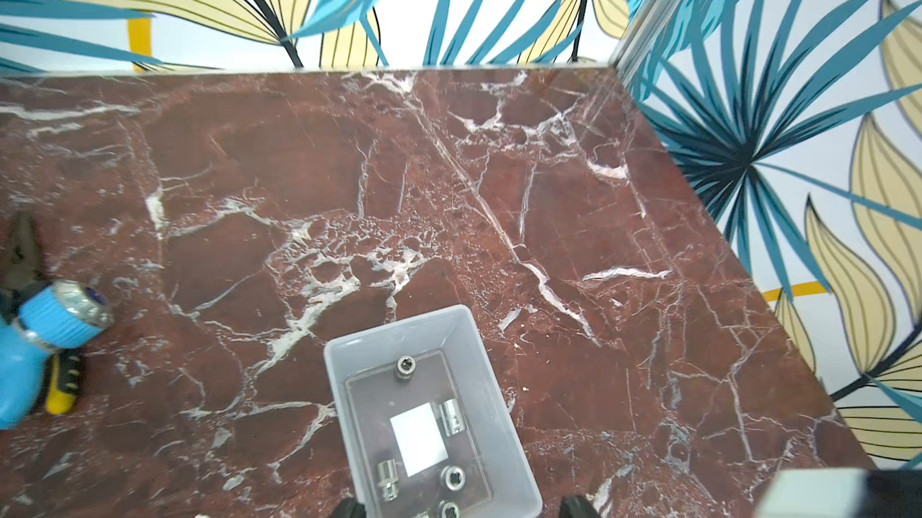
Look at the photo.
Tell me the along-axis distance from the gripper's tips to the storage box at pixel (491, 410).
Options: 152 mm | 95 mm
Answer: 152 mm
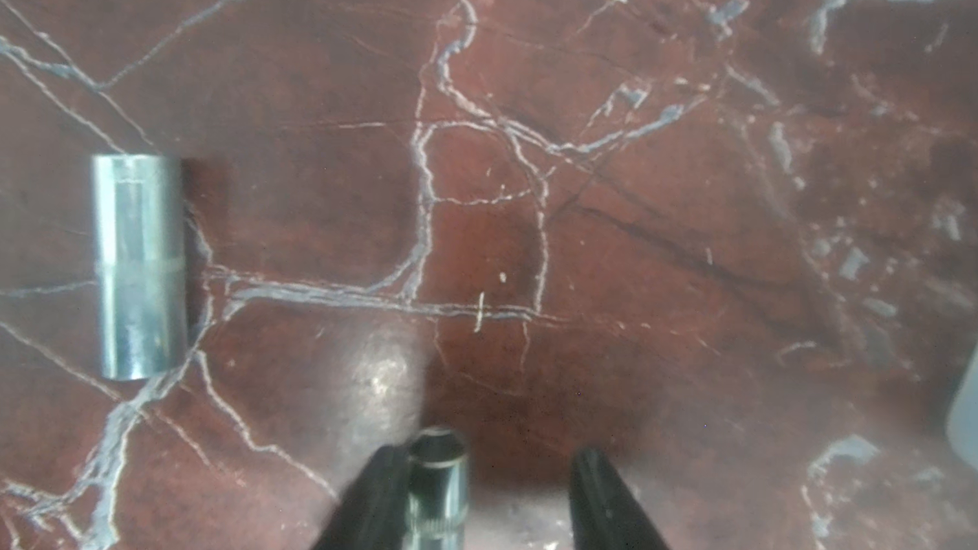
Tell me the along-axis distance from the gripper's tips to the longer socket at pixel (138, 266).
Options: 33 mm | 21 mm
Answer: 21 mm
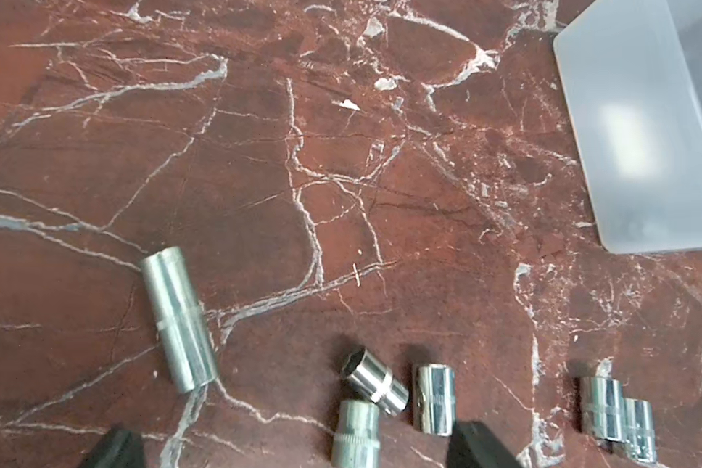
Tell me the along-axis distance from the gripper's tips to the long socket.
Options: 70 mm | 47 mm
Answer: 70 mm
